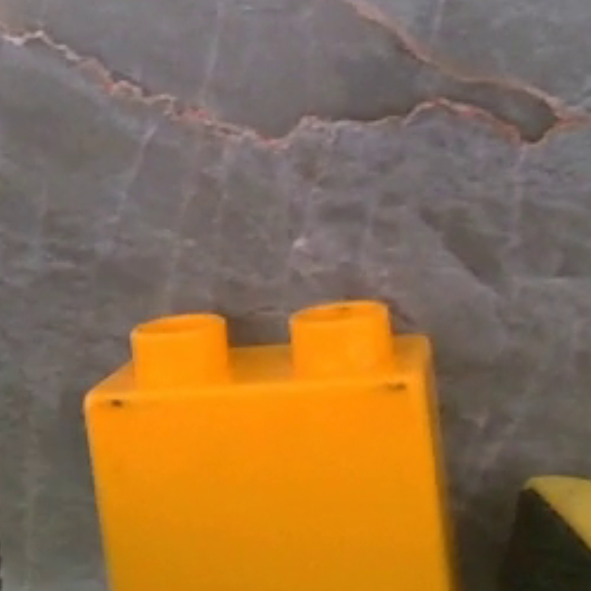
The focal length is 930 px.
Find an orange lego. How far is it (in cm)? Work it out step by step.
Pixel: (270, 540)
Edges: (106, 549), (444, 514)
Size in the image = sqrt((444 - 106)**2 + (549 - 514)**2) = 340 px
True size ~ 3.1 cm
Distance from the camera = focal length * true size / size in the image = 930 * 3.1 / 340 = 8.5 cm
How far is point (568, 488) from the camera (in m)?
0.085
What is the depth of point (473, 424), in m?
0.093
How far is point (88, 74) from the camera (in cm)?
10.0
